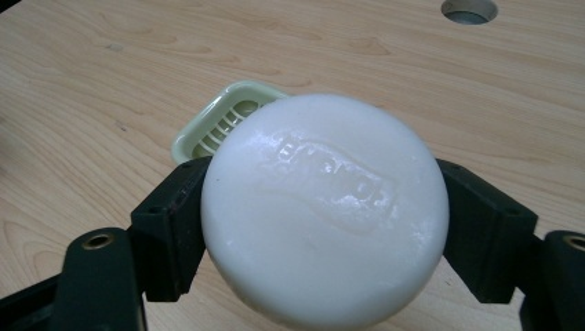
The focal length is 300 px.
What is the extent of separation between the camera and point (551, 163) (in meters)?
0.195

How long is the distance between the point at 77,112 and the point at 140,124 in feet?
0.241

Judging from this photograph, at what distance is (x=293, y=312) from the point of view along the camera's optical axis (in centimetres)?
6.6

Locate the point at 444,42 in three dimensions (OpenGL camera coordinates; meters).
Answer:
(0.138, 0.111, -0.268)

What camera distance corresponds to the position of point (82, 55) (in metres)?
0.330

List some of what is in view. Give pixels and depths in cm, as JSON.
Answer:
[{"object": "dish", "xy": [224, 120], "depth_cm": 22.5}]

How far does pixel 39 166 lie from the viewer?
0.252m

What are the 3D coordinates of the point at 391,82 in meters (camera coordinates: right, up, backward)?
(0.083, 0.070, -0.251)

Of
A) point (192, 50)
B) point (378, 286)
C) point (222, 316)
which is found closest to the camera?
point (378, 286)

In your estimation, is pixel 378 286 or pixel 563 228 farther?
pixel 563 228

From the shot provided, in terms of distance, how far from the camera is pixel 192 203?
0.255 feet

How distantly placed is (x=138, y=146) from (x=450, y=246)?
24.1 centimetres

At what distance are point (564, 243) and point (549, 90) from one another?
0.745 ft

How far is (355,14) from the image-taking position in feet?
1.002

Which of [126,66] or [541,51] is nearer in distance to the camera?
[541,51]

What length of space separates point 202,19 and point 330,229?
1.114ft

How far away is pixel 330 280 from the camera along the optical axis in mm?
67

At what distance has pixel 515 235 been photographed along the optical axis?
2.62 inches
